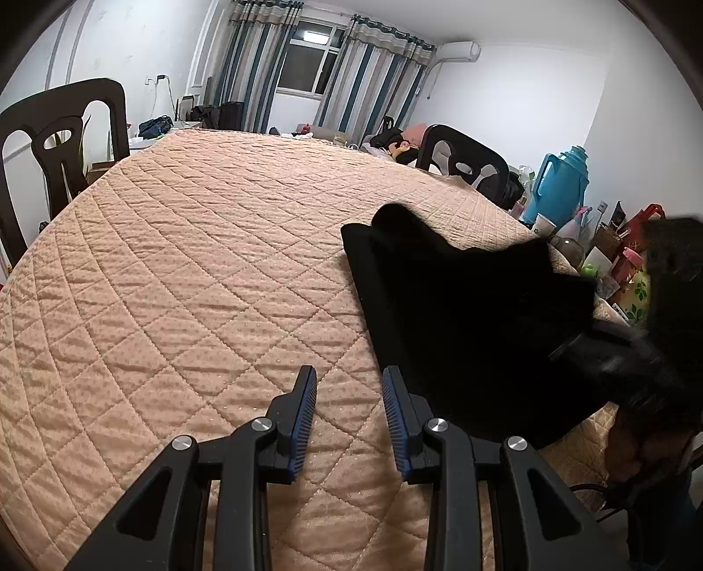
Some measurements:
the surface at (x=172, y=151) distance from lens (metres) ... 0.34
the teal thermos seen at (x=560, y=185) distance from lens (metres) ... 0.60
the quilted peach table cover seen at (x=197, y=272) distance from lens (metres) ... 0.16
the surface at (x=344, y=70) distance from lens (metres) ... 3.04
